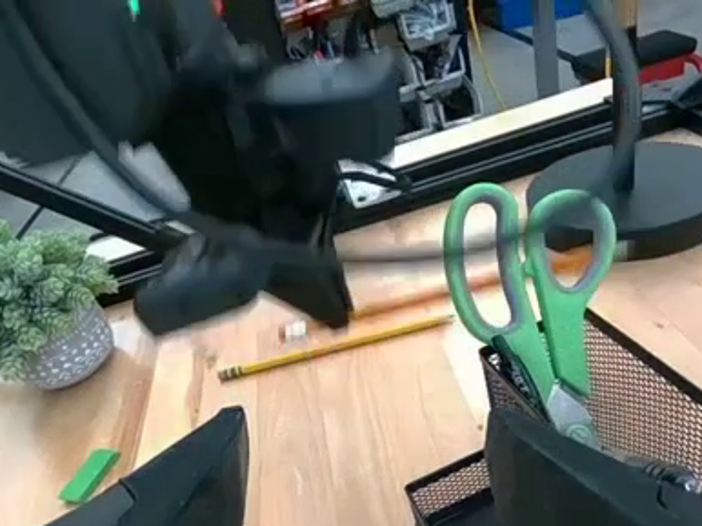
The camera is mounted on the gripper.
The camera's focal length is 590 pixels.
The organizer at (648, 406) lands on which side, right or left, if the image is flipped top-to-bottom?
right

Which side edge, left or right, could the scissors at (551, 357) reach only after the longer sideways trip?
left

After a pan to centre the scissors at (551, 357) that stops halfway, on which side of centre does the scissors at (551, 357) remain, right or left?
right

